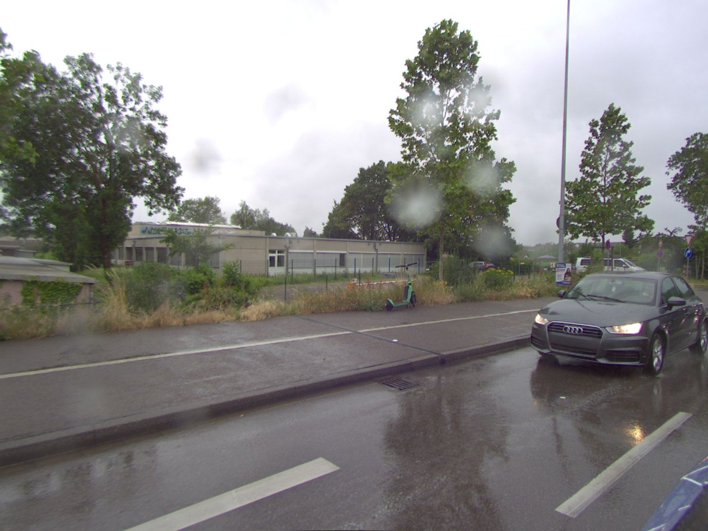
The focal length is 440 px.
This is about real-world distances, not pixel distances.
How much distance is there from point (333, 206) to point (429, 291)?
65498mm

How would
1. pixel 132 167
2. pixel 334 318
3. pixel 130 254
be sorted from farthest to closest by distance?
pixel 130 254, pixel 132 167, pixel 334 318

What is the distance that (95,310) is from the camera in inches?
284

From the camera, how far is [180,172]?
3136 cm

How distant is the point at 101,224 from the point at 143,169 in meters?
4.43

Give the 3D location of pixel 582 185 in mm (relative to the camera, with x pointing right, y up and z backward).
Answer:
(11320, 3817, -22051)

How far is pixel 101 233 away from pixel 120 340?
26713 millimetres

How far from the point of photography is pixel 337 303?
35.9 ft

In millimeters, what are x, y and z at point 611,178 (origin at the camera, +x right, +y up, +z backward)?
(12645, 4080, -21802)

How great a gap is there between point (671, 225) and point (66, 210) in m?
86.0

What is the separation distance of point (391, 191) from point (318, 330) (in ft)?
23.0

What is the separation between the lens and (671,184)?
47342mm

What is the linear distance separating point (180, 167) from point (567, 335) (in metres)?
31.5

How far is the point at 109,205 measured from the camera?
29.1 meters

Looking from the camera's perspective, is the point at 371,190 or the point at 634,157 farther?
the point at 371,190

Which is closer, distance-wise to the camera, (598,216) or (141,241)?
(598,216)

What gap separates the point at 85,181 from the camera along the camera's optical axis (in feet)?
88.4

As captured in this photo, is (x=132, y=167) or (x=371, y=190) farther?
(x=371, y=190)

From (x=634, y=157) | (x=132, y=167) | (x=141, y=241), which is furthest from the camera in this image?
(x=141, y=241)

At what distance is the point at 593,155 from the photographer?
72.6 feet

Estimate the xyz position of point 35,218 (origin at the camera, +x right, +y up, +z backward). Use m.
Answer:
(-18.97, 2.66, -25.69)

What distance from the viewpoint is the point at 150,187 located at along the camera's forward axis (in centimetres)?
3436

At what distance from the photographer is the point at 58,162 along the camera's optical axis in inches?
1073
